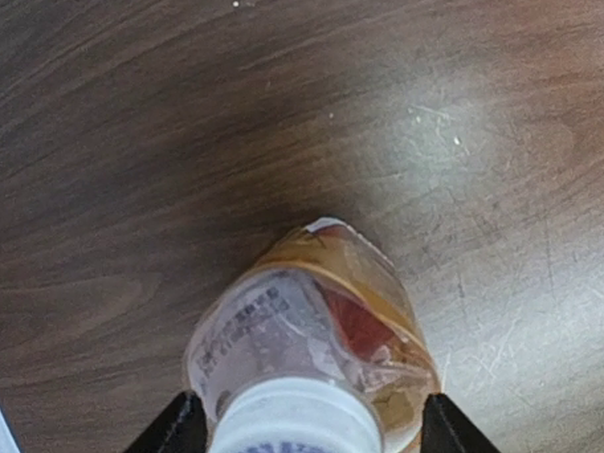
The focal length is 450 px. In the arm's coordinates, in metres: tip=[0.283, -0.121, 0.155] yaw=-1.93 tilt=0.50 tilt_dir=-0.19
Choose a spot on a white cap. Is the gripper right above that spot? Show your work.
White cap: at (294, 433)
Spot straight below the gripper: (313, 416)
Offset right in the picture ≈ -0.001 m
Offset up in the picture ≈ 0.010 m, after correcting for the viewing angle (in raw pixels, the point is below the landing spot)
Picture right, in the arm's axes = (cos(yaw), sin(yaw)) = (cos(-1.93), sin(-1.93)) = (-0.352, -0.936)
Picture up, in the arm's axes = (-sin(yaw), cos(yaw)) = (0.936, -0.352)
Move = offset right × picture right + offset up × picture up = -0.001 × (-0.352, -0.936) + 0.010 × (0.936, -0.352) = (0.010, -0.003) m
Target = tip + move = (0.283, -0.121) + (0.010, -0.003) = (0.293, -0.124) m
Length of the move = √(0.010² + (-0.003)²) = 0.010 m
Lined up (within 0.02 m)? 0.010 < 0.02, so yes
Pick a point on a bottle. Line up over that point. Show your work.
Bottle: at (310, 367)
Spot straight below the gripper: (313, 416)
Offset right in the picture ≈ 0.000 m
Offset up in the picture ≈ 0.014 m
Picture right, in the arm's axes = (cos(yaw), sin(yaw)) = (cos(-1.93), sin(-1.93)) = (-0.352, -0.936)
Picture up, in the arm's axes = (-sin(yaw), cos(yaw)) = (0.936, -0.352)
Move = offset right × picture right + offset up × picture up = 0.000 × (-0.352, -0.936) + 0.014 × (0.936, -0.352) = (0.013, -0.005) m
Target = tip + move = (0.283, -0.121) + (0.013, -0.005) = (0.296, -0.126) m
Length of the move = √(0.013² + (-0.005)²) = 0.014 m
Lined up already (within 0.02 m)? 0.014 < 0.02, so yes
